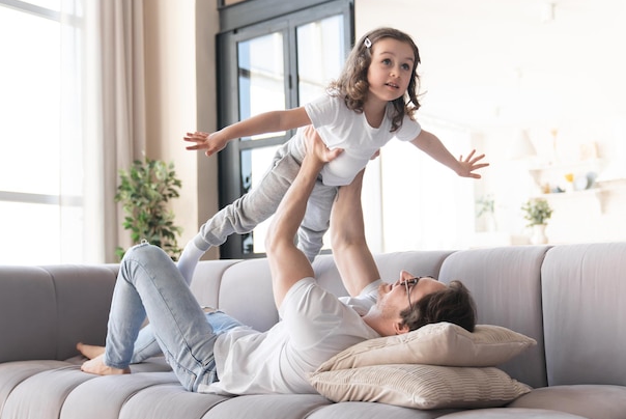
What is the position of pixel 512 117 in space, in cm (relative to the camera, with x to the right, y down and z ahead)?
(249, -115, 955)

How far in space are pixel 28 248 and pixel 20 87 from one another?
111 cm

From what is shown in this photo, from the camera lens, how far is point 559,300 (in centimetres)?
202

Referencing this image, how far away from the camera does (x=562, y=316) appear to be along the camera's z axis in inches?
79.0

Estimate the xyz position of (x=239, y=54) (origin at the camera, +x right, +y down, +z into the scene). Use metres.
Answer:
(-0.56, -1.18, 5.83)

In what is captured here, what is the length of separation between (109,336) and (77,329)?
56cm

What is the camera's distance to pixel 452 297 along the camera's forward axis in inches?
73.2

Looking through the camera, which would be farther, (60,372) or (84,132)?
(84,132)

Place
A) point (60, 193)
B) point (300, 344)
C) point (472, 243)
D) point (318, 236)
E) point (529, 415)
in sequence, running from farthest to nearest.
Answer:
point (472, 243), point (60, 193), point (318, 236), point (300, 344), point (529, 415)

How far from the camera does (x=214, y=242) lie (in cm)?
252

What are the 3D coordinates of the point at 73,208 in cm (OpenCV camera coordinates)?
(-169, 0, 539)

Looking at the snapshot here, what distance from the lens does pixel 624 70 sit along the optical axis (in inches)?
300

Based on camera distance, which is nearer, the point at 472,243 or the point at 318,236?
the point at 318,236

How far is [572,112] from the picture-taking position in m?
9.16

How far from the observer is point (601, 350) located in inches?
75.7

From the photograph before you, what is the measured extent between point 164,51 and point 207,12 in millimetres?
449

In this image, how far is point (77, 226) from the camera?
5389mm

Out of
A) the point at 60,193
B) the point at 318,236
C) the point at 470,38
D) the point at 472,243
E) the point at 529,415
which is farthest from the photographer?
the point at 472,243

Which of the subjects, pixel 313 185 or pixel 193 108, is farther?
pixel 193 108

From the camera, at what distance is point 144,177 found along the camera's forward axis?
5.46 meters

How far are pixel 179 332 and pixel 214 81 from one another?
3921 mm

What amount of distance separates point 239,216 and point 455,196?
25.3 ft

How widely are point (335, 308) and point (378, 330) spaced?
16 centimetres
